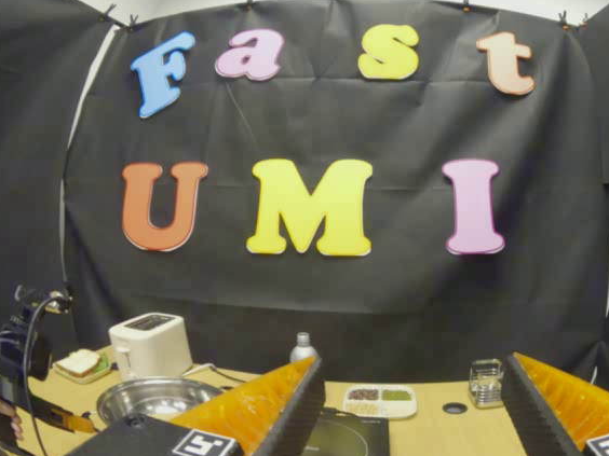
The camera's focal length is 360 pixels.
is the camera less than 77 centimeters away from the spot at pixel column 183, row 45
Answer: nope
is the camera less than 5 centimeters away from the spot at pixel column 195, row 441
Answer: nope
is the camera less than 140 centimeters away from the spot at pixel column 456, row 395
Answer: yep
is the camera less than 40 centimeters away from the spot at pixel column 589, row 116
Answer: nope
